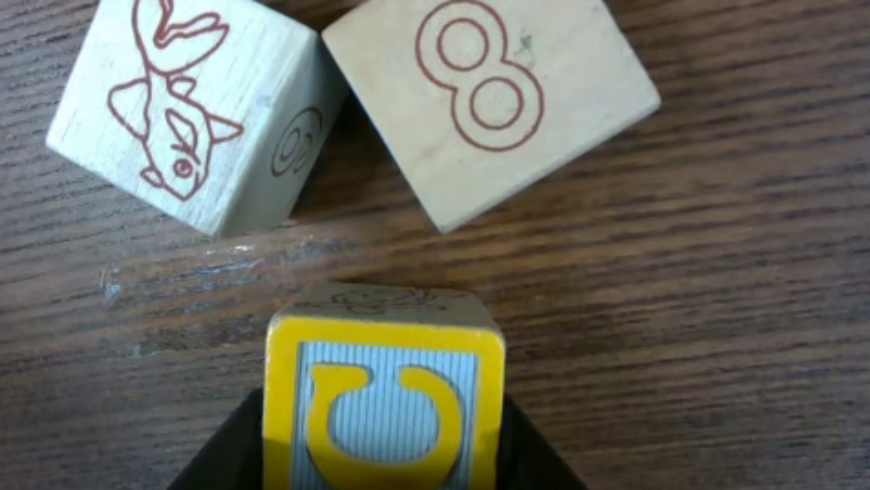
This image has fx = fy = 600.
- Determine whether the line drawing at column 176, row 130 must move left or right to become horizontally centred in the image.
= right
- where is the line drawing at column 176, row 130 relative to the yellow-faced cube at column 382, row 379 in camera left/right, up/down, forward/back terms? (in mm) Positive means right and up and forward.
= -27, +31, +5
